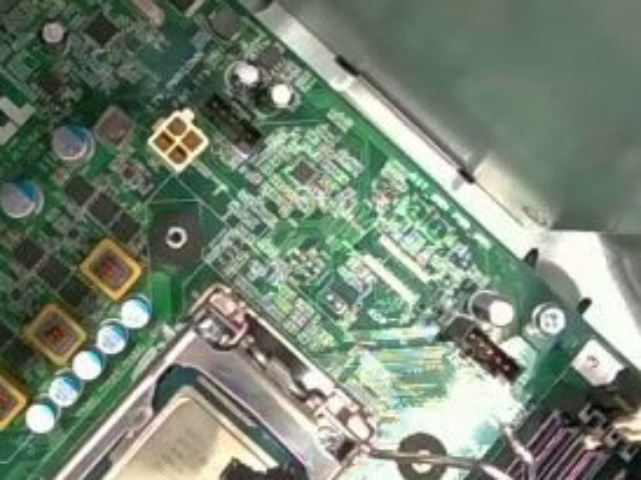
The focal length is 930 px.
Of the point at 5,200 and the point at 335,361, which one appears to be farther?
the point at 335,361

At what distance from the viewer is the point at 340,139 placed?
0.709 feet

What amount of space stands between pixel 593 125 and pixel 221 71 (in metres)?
0.088

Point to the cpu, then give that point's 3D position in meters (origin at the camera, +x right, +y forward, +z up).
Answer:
(169,464), at (-0.033, 0.204, -0.048)

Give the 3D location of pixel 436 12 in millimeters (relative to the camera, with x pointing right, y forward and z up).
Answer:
(20, 162, 40)

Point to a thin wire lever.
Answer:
(483, 469)

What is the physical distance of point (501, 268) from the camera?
0.224 metres

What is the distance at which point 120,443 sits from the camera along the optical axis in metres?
0.202

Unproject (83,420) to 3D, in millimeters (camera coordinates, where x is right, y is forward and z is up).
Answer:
(-52, 203, -39)

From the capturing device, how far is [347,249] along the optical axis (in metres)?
0.217

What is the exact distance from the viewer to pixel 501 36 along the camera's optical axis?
0.499 ft

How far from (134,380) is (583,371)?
0.104 metres

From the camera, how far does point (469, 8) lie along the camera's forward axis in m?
0.151

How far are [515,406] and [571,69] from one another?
103mm

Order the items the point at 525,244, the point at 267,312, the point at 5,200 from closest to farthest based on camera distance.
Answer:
the point at 5,200
the point at 267,312
the point at 525,244

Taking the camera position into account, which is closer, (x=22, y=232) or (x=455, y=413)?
(x=22, y=232)

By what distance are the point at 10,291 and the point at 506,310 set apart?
11.4 centimetres

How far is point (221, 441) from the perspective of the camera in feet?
0.675

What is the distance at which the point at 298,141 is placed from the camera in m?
0.214
